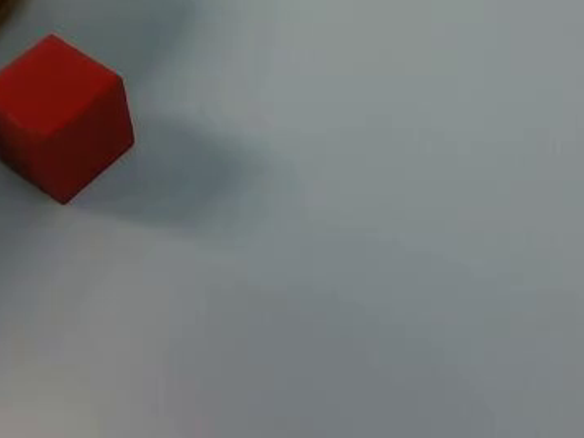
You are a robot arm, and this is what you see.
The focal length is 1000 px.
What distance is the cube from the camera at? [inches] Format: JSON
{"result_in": 18.0}
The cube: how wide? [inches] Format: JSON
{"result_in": 2.8}
